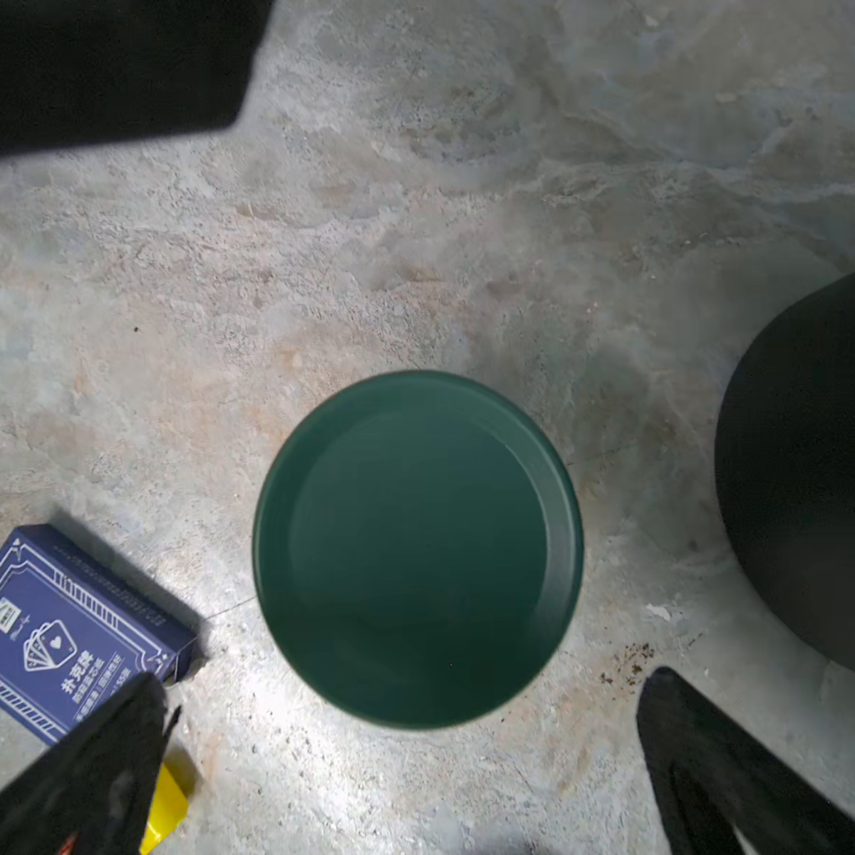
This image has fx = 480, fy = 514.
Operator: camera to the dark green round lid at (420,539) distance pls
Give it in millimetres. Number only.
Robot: 131
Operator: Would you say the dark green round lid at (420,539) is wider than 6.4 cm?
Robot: yes
